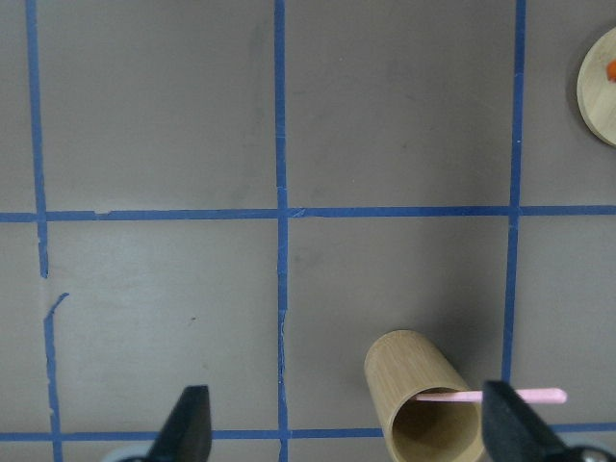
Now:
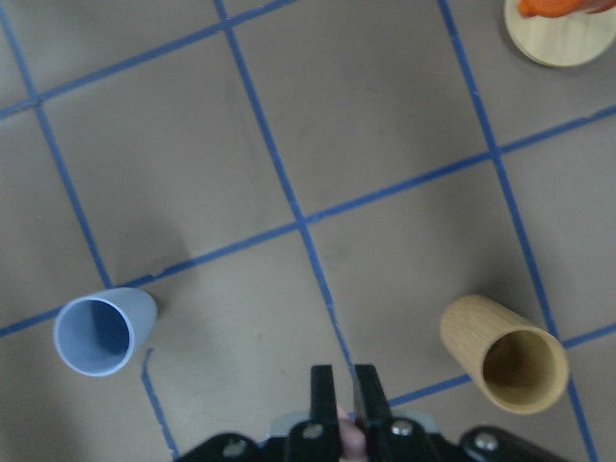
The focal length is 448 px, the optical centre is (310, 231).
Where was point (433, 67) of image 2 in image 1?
[484, 97]
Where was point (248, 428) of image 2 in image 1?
[146, 413]
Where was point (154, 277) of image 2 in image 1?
[96, 215]
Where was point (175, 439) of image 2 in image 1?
[60, 400]
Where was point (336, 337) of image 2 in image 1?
[277, 349]
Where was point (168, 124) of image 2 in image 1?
[172, 49]
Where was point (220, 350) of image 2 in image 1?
[144, 321]
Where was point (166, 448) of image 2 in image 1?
[47, 406]
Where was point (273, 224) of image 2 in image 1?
[252, 204]
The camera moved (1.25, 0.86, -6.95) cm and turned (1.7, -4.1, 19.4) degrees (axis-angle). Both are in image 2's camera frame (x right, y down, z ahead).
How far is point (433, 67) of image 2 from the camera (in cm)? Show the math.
Match in image 1: (484, 97)
Lens distortion: small
Corrected for the turn = (484, 97) rotated by (-1.7, 4.1, -19.4) degrees = (465, 52)
Parallax in x = 465 - 433 = 32 px
Pixels from centre = 465 - 310 = 155 px
Depth = (focal length * move right - pixels from centre * move ahead) / parallax = (448 * 1.25 - 155 * (-6.95)) / 32 = (560 - (-1077.25)) / 32 = 1637.25 / 32 = 51.2 cm
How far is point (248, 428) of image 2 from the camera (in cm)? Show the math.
Match in image 1: (146, 413)
Lens distortion: small
Corrected for the turn = (146, 413) rotated by (-1.7, 4.1, -19.4) degrees = (250, 464)
Parallax in y = 464 - 428 = 36 px
Pixels from centre = 464 - 231 = 233 px
Depth = (focal length * move down - pixels from centre * move ahead) / parallax = (448 * 0.86 - 233 * (-6.95)) / 36 = (385.28 - (-1619.35)) / 36 = 2004.63 / 36 = 55.7 cm
